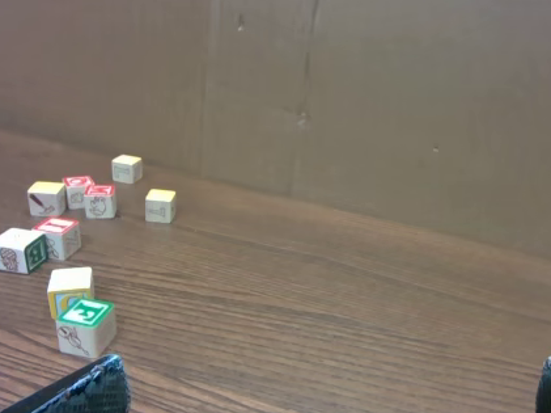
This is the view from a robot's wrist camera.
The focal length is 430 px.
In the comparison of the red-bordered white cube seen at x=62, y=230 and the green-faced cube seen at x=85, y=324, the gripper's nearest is the green-faced cube.
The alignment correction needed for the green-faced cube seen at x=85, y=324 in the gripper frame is 17.8 cm left and 12.1 cm down.
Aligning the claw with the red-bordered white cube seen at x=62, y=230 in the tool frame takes 26.0 cm left and 10.3 cm down.
